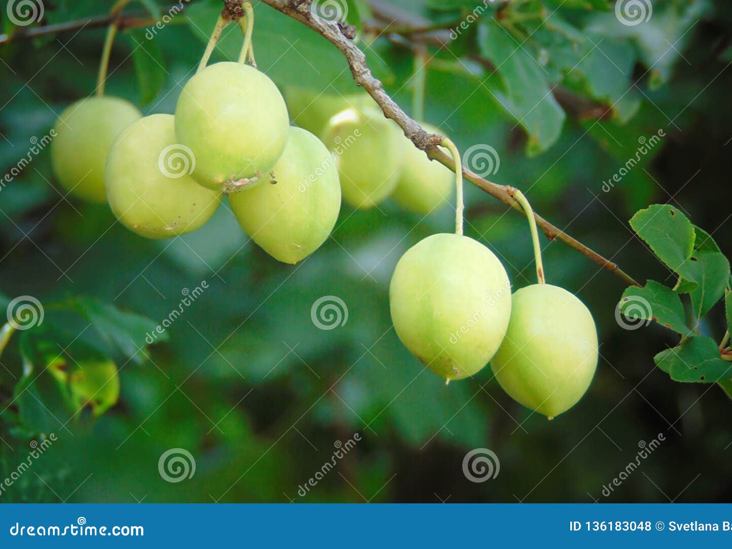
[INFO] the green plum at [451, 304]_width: 3.0 cm
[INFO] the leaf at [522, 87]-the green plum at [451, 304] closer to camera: the green plum
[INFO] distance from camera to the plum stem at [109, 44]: 29.6 cm
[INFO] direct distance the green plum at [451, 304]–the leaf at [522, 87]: 11.5 cm
